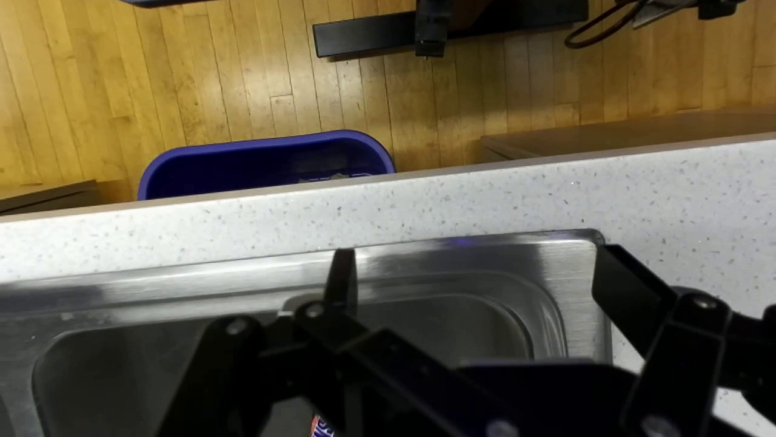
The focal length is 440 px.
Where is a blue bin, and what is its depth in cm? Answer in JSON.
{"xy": [267, 145], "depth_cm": 63.5}
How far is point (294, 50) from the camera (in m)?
1.078
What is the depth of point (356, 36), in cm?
101.3
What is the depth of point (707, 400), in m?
0.074
